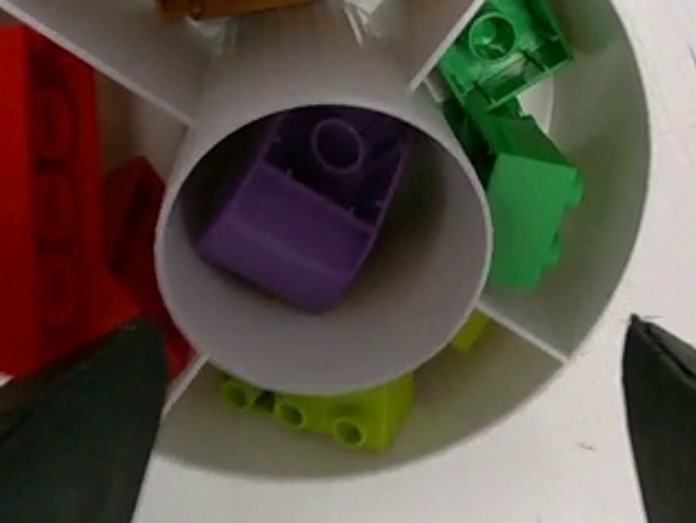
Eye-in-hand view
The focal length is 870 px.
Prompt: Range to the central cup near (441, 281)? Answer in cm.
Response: 17.9 cm.

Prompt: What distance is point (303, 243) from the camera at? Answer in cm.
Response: 18.3 cm.

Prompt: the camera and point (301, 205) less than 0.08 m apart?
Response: No.

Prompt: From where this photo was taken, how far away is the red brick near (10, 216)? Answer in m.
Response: 0.160 m.

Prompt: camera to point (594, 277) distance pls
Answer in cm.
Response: 20.8 cm.

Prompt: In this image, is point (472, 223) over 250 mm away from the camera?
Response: No.

